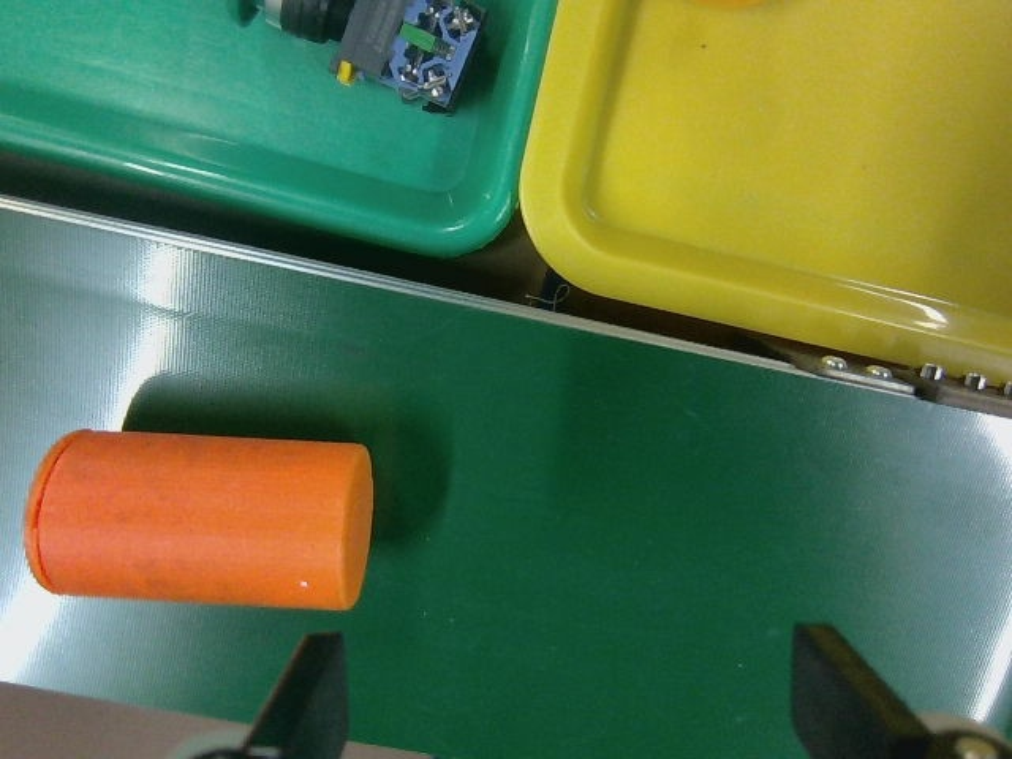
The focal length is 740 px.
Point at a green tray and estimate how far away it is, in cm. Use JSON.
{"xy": [155, 94], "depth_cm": 25.8}
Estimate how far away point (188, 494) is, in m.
0.18
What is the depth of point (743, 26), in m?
0.26
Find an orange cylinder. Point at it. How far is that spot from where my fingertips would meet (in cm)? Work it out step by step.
Where the fingertips would meet: at (563, 644), depth ≈ 16.0 cm
Orange cylinder: at (135, 514), depth ≈ 18.1 cm
Forward = object depth - fingertip depth = 18.1 - 16.0 = 2.1 cm
Right of the fingertips ≈ -10.4 cm
Down from the fingertips ≈ -2.4 cm
Total distance = sqrt(forward^2 + right^2 + down^2) = sqrt(2.1^2 + (-10.4)^2 + (-2.4)^2) = 10.9 cm
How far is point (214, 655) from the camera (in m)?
0.23
